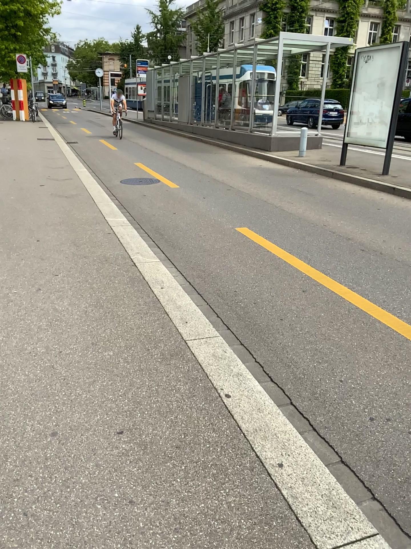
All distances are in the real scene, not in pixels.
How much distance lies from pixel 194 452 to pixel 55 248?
2.94 meters

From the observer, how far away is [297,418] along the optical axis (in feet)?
7.61

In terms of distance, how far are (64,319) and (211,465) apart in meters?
1.55

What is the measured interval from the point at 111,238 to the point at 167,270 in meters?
0.99

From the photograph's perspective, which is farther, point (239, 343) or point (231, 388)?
point (239, 343)

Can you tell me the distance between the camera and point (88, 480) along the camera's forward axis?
1.75m

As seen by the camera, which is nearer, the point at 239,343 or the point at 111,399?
the point at 111,399

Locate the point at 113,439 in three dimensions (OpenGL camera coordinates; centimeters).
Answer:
(-40, -72, -196)

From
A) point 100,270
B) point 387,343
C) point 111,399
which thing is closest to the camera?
point 111,399

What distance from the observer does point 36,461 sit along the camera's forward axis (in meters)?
1.83

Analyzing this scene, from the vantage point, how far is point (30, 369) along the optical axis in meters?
2.43

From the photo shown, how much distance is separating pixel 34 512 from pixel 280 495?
901 millimetres

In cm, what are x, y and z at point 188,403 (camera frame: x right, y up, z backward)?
(-9, -64, -224)

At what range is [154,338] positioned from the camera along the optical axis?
2824 millimetres

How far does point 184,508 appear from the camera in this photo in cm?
165

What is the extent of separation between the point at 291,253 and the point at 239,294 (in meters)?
1.21

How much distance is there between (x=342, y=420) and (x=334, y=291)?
65.9 inches

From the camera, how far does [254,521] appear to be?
5.33ft

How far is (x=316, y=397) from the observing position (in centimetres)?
249

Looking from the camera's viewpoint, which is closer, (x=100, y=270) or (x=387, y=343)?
(x=387, y=343)

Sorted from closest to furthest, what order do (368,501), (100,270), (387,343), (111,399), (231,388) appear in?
(368,501) → (111,399) → (231,388) → (387,343) → (100,270)

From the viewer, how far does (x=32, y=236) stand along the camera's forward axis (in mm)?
4629

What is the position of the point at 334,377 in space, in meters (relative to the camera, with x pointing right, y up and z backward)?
(0.74, -0.61, -2.65)
